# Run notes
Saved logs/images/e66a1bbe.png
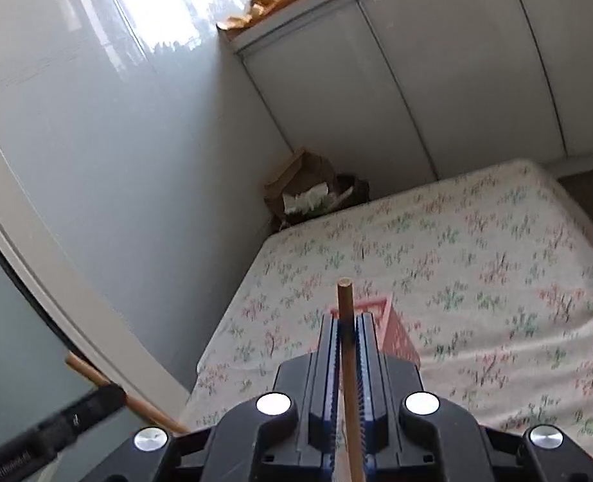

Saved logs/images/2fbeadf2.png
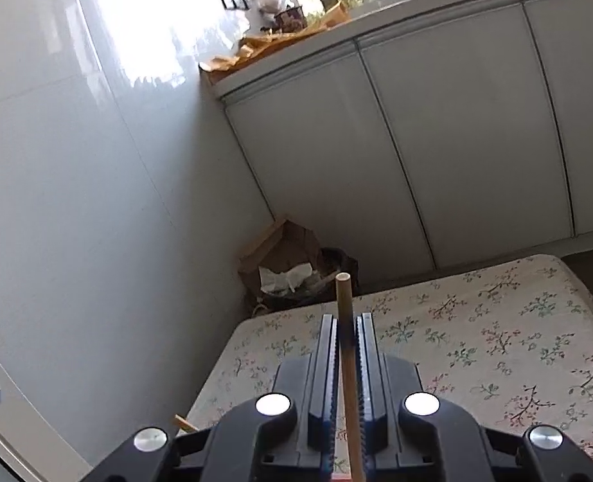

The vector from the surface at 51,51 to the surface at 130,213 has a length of 346 mm.
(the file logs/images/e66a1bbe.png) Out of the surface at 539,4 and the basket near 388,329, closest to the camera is the basket near 388,329.
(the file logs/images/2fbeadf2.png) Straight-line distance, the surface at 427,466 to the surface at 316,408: 27 mm.
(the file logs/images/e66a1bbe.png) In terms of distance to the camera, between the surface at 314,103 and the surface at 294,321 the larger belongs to the surface at 314,103.
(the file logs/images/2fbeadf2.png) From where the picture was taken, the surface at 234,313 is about 888 mm away.
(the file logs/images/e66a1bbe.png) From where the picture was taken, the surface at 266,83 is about 1114 mm away.
